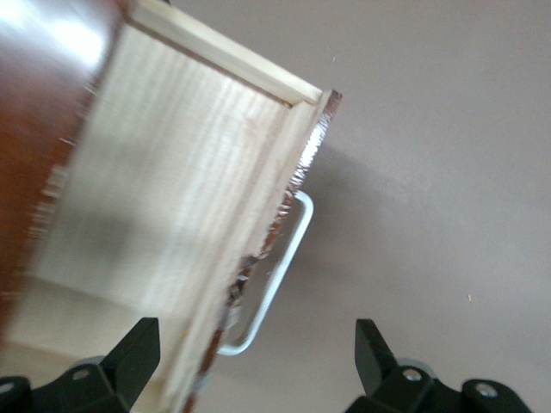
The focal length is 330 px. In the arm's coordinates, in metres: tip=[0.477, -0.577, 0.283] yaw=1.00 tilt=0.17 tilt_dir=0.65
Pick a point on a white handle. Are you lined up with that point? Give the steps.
White handle: pixel (239, 344)
Where the gripper would land: (244, 268)
Gap right in the picture ≈ -0.005 m
Gap up in the picture ≈ -0.090 m
Picture right, in the arm's axes = (cos(yaw), sin(yaw)) = (cos(1.00), sin(1.00)) = (0.540, 0.841)
Picture up, in the arm's axes = (-sin(yaw), cos(yaw)) = (-0.841, 0.540)
Move = gap right · picture right + gap up · picture up = -0.005 · (0.540, 0.841) + (-0.090) · (-0.841, 0.540) = (0.073, -0.053) m
Target = tip + move = (0.477, -0.577) + (0.073, -0.053) = (0.550, -0.630) m
Distance to move = √(0.073² + (-0.053)²) = 0.090 m
Lined up (within 0.02 m)? 0.090 ≥ 0.02, so no
